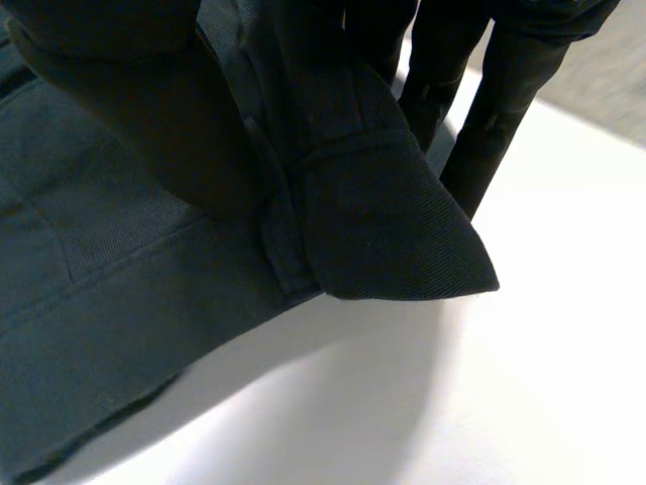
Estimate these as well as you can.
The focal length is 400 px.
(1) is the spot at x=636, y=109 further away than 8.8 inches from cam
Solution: Yes
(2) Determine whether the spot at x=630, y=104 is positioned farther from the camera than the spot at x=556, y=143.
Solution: Yes
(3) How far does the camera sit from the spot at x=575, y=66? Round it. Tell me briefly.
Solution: The camera sees the spot at x=575, y=66 at a depth of 22 inches.
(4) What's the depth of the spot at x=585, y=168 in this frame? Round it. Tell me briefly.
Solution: From the viewpoint of this photo, the spot at x=585, y=168 is 16 inches away.
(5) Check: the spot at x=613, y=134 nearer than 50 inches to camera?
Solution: Yes
